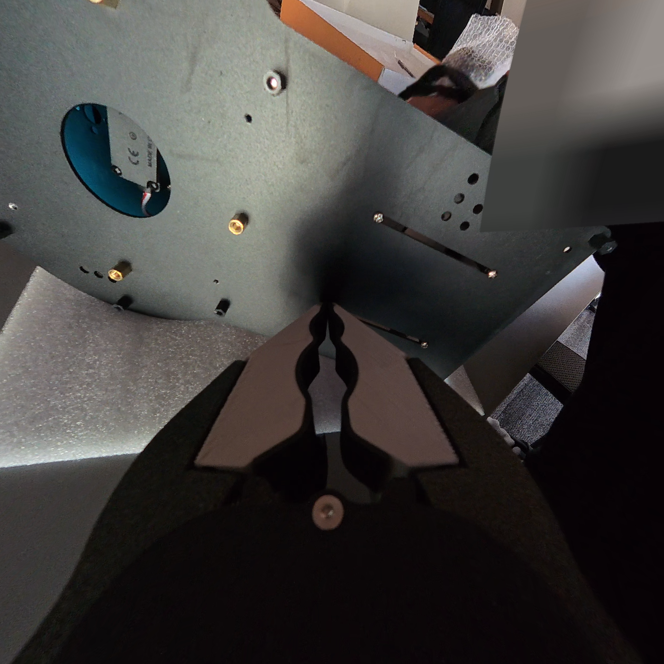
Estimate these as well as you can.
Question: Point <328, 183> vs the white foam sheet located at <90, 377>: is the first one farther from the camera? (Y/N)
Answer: N.

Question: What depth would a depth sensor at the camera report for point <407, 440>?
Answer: 0.07 metres.

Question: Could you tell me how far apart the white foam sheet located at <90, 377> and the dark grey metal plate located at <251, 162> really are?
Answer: 0.13 metres.

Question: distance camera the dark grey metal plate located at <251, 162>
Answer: 0.11 metres.

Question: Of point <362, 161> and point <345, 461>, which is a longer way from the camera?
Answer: Point <362, 161>.

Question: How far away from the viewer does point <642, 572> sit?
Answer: 0.18 metres.

